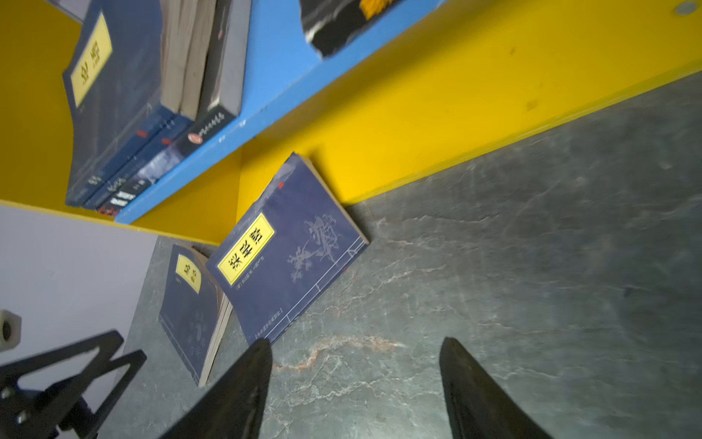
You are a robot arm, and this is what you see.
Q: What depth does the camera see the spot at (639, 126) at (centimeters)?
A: Approx. 15.7 cm.
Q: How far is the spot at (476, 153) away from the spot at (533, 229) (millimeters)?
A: Approx. 70 mm.
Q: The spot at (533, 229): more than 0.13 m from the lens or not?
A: Yep.
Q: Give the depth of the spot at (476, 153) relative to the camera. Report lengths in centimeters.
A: Approx. 20.6 cm.
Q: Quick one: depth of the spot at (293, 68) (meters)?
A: Approx. 0.133 m.
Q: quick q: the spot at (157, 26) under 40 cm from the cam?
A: Yep.
